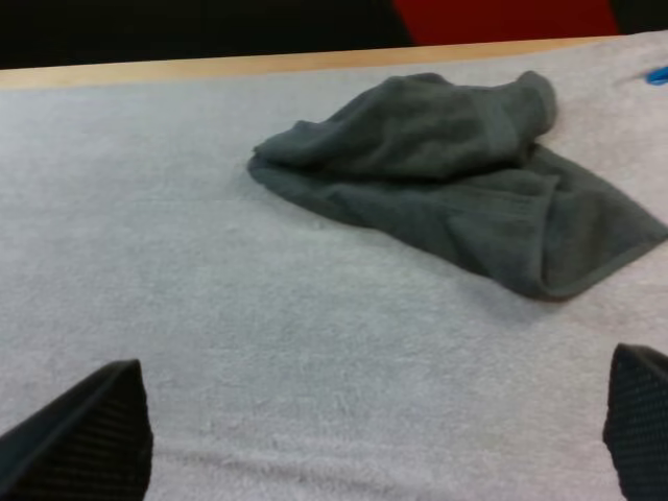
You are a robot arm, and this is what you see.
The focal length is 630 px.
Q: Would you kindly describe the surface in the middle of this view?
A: It is a flat surface with a light grey, fabric-like covering.
Q: What distance separates the spot at x=459, y=177 from the camera?
A: 524 mm
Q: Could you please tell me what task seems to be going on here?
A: The gripper seems to be about to handle or fold a piece of cloth.
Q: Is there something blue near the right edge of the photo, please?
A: Yes, near the top right.
